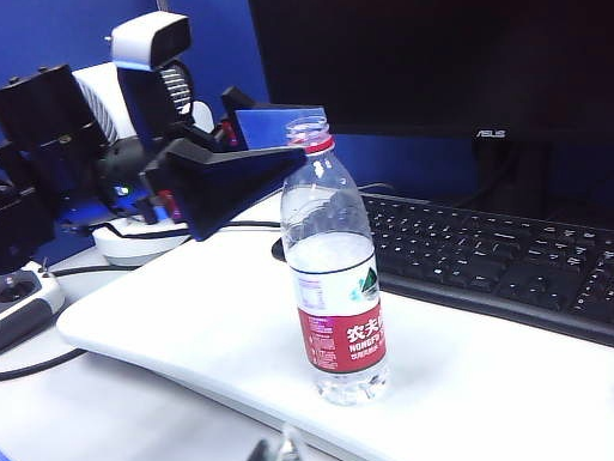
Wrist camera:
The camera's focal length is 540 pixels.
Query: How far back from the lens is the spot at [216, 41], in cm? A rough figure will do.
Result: about 97 centimetres
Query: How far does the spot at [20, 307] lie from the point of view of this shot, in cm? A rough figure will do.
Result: about 70 centimetres
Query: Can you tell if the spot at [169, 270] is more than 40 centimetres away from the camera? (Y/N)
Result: Y
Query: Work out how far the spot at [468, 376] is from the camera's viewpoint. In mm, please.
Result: about 441 millimetres
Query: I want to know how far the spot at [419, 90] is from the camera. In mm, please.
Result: about 590 millimetres
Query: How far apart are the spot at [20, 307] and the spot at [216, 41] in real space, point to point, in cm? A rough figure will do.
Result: about 54 centimetres
